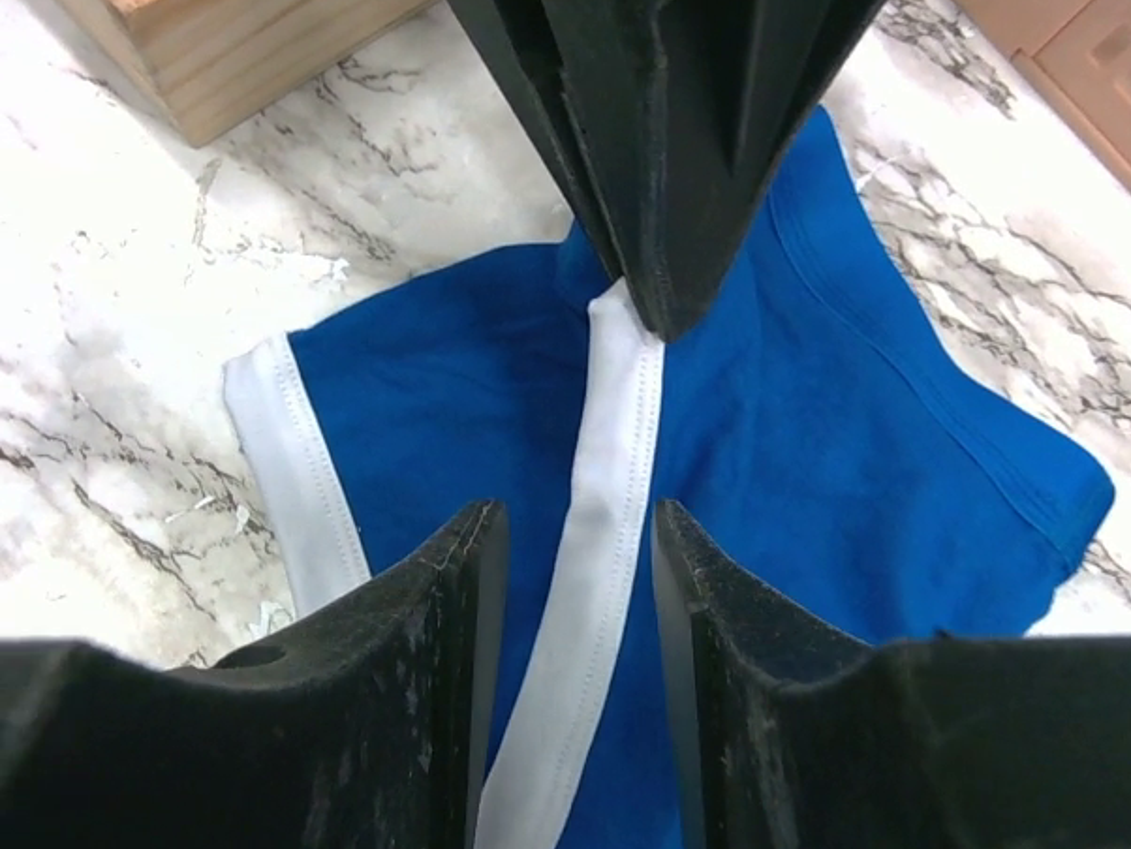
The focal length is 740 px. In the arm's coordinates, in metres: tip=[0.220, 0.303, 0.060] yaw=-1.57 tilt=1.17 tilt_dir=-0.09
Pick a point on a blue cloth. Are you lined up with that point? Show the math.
Blue cloth: pixel (891, 494)
Going straight down, the gripper lands at: (571, 527)
Offset right in the picture ≈ 0.093 m
Offset up in the picture ≈ 0.014 m
Picture right, in the arm's axes = (cos(yaw), sin(yaw)) = (cos(-1.57), sin(-1.57)) = (0.001, -1.000)
Picture up, in the arm's axes = (-sin(yaw), cos(yaw)) = (1.000, 0.001)
Move = offset right × picture right + offset up × picture up = 0.093 × (0.001, -1.000) + 0.014 × (1.000, 0.001) = (0.014, -0.093) m
Target = tip + move = (0.220, 0.303) + (0.014, -0.093) = (0.234, 0.210) m
Distance to move = √(0.014² + (-0.093)²) = 0.094 m
Lined up (within 0.02 m)? 0.094 ≥ 0.02, so no
